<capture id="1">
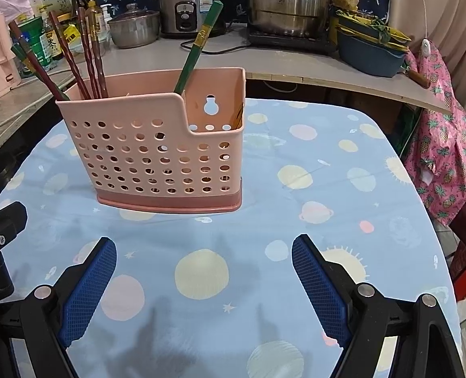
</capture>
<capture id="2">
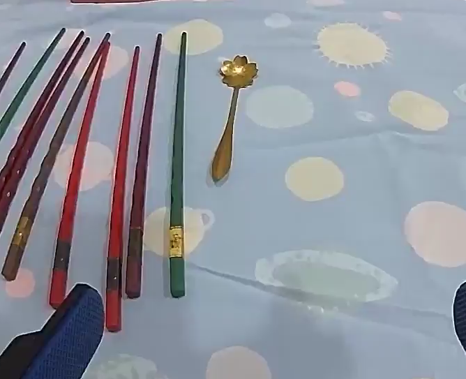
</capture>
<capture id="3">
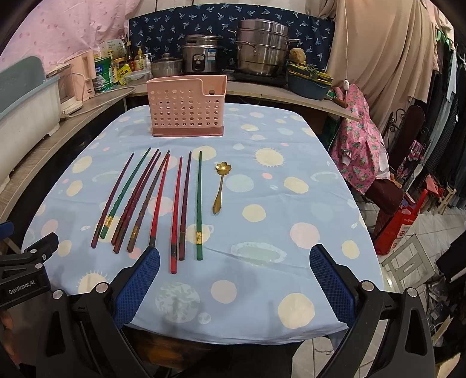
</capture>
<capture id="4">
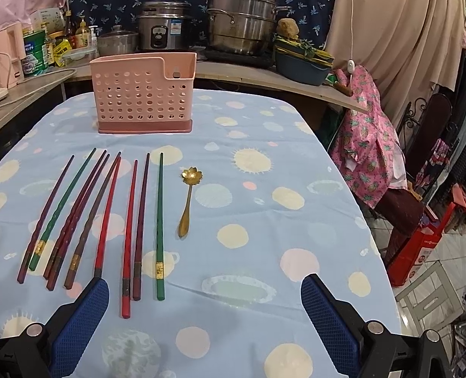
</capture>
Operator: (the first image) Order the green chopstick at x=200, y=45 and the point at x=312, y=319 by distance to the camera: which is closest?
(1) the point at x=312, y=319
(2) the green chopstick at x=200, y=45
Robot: 2
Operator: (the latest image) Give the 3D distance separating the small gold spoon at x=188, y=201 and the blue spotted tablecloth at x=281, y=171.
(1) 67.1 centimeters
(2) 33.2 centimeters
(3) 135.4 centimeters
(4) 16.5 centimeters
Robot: 4
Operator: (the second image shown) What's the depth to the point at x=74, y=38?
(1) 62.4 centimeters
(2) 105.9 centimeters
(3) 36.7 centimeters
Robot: 3
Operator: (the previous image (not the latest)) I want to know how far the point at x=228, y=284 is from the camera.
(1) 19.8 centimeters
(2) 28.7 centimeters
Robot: 1
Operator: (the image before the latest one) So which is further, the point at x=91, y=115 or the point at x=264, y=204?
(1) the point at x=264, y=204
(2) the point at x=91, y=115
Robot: 2
